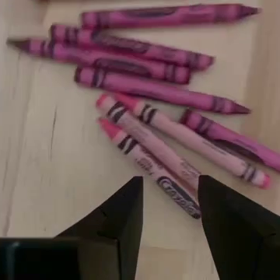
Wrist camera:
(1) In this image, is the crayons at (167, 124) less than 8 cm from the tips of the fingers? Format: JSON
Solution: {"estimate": true}
